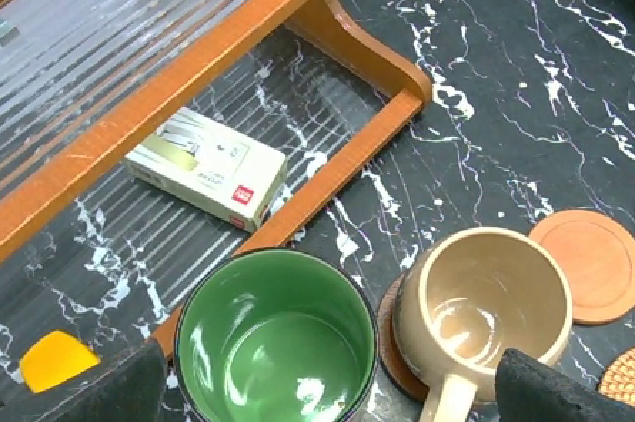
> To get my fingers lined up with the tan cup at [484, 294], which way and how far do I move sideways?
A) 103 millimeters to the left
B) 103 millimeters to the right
B) 103 millimeters to the right
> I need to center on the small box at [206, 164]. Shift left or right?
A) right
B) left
B) left
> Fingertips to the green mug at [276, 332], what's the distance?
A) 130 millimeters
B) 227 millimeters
B) 227 millimeters
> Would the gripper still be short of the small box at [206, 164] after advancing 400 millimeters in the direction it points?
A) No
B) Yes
A) No
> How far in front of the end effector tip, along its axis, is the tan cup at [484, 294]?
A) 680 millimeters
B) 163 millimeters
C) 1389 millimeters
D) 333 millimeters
B) 163 millimeters
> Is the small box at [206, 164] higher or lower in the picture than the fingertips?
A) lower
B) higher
B) higher
